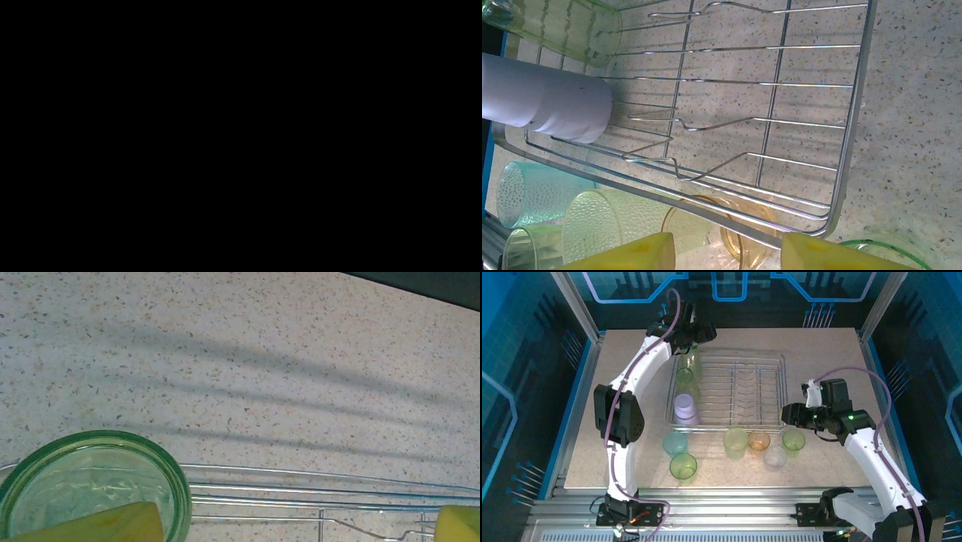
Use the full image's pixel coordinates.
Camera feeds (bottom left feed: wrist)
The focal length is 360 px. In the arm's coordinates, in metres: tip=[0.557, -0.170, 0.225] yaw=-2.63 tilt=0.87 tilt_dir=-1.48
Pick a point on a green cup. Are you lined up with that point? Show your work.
Green cup: at (91, 470)
Where the gripper would land, going straight down: (179, 508)
Error right in the image ≈ -0.053 m
Error up in the image ≈ 0.015 m
Image right, in the arm's axes = (cos(yaw), sin(yaw)) = (cos(-2.63), sin(-2.63)) = (-0.872, -0.490)
Image up, in the arm's axes = (-sin(yaw), cos(yaw)) = (0.490, -0.872)
Move = error right * image right + error up * image up = -0.053 * (-0.872, -0.490) + 0.015 * (0.490, -0.872) = (0.054, 0.013) m
New position = tip + move = (0.557, -0.170) + (0.054, 0.013) = (0.611, -0.157) m
Length of the move = sqrt(0.054^2 + 0.013^2) = 0.056 m
Lined up (within 0.02 m)? 0.056 >= 0.02, so no
